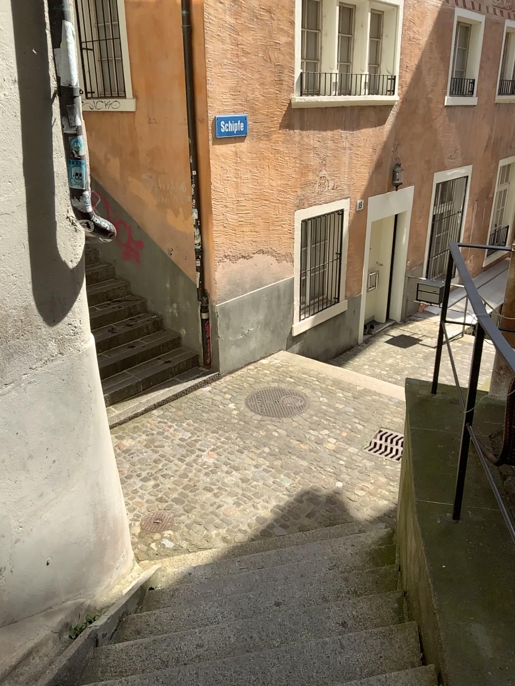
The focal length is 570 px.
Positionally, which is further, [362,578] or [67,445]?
[362,578]

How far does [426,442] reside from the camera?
2.93 metres

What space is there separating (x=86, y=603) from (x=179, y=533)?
4.93ft

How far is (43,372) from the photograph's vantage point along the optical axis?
7.72ft

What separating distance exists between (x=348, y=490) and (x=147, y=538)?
1.77m

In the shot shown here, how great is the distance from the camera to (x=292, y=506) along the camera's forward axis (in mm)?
4758

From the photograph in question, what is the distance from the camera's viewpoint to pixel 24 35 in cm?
193

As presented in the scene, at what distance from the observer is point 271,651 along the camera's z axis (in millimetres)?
2293

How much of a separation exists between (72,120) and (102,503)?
1804 mm

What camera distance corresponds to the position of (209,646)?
2.47m

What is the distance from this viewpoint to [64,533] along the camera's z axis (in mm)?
2619

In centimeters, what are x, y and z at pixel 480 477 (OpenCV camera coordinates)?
(103, 63, 266)

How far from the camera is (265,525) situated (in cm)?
440

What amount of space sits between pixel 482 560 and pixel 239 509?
2.84 meters

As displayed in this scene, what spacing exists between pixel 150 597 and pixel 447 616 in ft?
6.00

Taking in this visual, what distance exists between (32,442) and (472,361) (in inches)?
71.6

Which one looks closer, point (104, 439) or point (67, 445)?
point (67, 445)

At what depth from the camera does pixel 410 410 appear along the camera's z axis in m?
3.26

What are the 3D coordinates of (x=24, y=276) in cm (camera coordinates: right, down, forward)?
(-88, -24, 215)

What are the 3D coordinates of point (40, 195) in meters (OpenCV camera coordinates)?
(-0.81, -0.54, 2.13)
